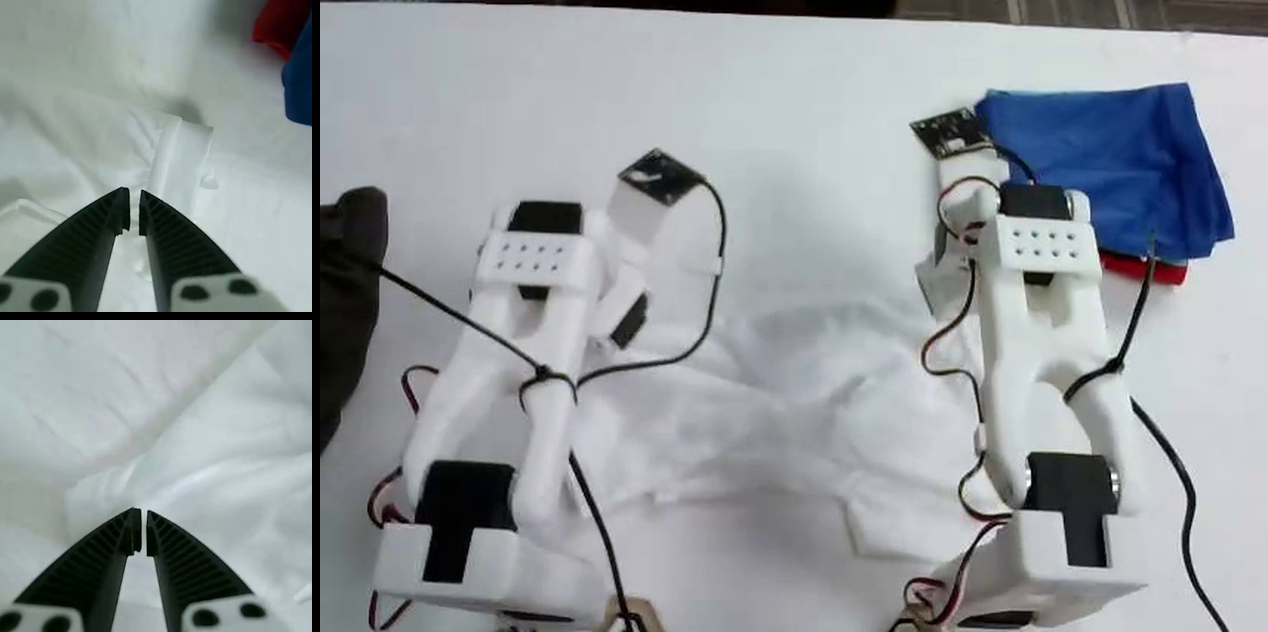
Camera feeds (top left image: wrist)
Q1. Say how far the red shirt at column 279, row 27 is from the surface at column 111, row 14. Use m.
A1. Estimated: 0.080 m.

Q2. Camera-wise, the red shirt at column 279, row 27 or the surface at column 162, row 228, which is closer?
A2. Closer: the surface at column 162, row 228

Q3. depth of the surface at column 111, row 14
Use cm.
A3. Its depth is about 14.9 cm.

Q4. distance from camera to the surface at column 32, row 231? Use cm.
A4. I'd say 18.4 cm.

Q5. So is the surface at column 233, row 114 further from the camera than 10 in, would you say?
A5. No.

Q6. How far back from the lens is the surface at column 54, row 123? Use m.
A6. Roughly 0.164 m.

